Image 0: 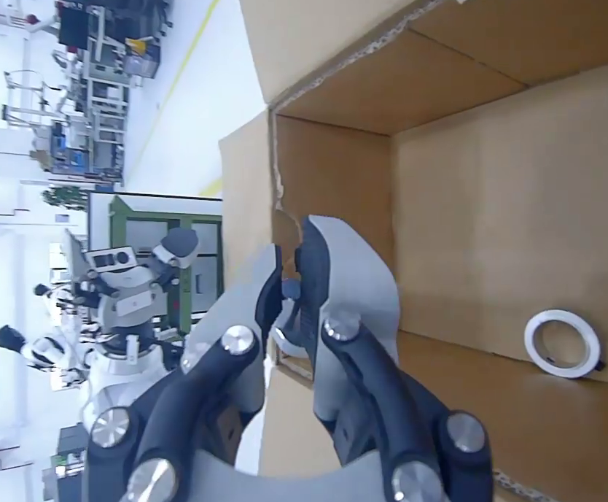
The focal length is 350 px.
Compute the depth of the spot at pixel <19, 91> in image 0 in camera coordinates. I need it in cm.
519 cm.
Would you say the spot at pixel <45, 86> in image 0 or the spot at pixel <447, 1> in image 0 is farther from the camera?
The spot at pixel <45, 86> in image 0.
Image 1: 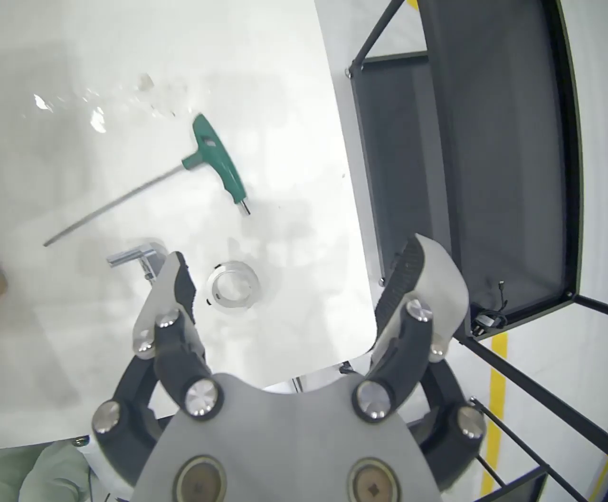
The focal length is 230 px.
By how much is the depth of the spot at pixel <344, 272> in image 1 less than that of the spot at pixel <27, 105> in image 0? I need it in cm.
499 cm.
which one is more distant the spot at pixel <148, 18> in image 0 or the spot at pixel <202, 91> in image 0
The spot at pixel <148, 18> in image 0.
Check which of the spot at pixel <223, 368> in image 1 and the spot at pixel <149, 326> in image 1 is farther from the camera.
The spot at pixel <223, 368> in image 1.
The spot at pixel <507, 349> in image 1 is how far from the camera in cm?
103 cm.
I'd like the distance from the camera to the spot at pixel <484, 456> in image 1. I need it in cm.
115 cm.
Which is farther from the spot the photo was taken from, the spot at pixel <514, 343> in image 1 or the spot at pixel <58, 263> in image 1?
The spot at pixel <514, 343> in image 1.
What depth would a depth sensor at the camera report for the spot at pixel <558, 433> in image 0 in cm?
18 cm.
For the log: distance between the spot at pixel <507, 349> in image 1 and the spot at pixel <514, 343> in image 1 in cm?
5 cm.
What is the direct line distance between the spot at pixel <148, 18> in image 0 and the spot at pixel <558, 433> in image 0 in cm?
478 cm.
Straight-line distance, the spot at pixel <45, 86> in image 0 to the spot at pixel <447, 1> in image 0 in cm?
678 cm.
